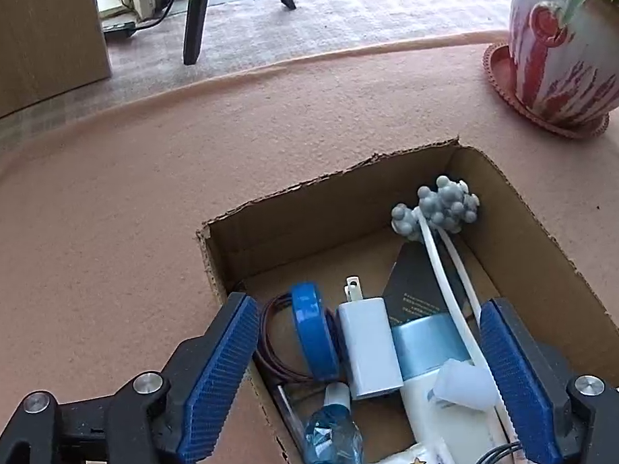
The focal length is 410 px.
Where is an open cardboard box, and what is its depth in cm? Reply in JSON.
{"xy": [550, 248], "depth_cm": 21.4}
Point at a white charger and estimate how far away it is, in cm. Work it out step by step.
Location: (368, 347)
Endpoints: (343, 340), (390, 331)
Span in pixels = sqrt((390 - 343)^2 + (340 - 331)^2) = 48 px
Real span: about 2.3 cm
Distance from the camera = focal length * real span / span in pixels = 410 * 2.3 / 48 = 19.6 cm
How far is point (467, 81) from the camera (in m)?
0.391
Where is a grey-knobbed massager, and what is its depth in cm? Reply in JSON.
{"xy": [442, 203], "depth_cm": 22.5}
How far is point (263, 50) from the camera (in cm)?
37.4
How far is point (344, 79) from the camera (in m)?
0.359
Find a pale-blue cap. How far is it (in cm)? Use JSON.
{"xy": [428, 344], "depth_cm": 19.5}
